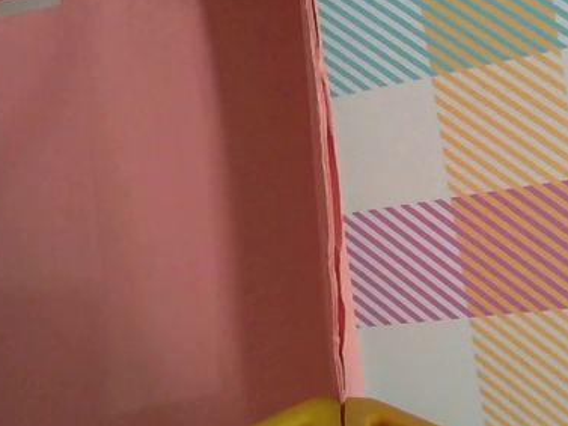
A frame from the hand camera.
how far away is the paper box at (130, 225) from the camera in this shot Answer: approx. 137 mm
Depth of the surface at (497, 363) from the viewer? Answer: approx. 409 mm
I'm trying to figure out how much farther back the surface at (398, 27) is than the surface at (202, 310). Any idea? Answer: approx. 285 mm
